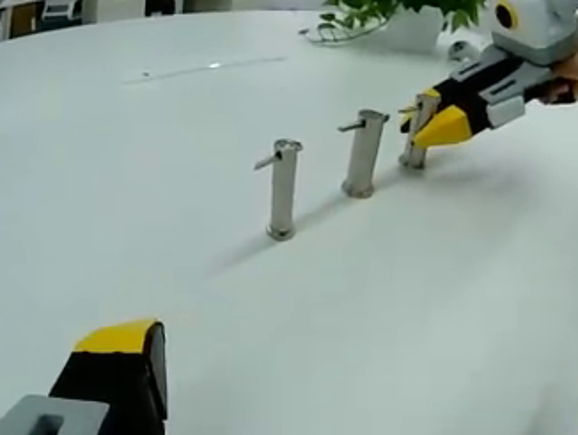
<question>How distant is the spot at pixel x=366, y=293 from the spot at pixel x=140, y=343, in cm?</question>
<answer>14.1 cm</answer>
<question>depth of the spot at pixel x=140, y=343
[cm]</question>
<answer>9.5 cm</answer>
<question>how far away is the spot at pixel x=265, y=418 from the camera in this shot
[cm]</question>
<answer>14.5 cm</answer>
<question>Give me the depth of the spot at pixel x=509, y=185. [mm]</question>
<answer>320 mm</answer>
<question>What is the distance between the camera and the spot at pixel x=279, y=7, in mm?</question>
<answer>3483 mm</answer>
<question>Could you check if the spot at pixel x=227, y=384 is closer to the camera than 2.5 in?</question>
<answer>nope</answer>
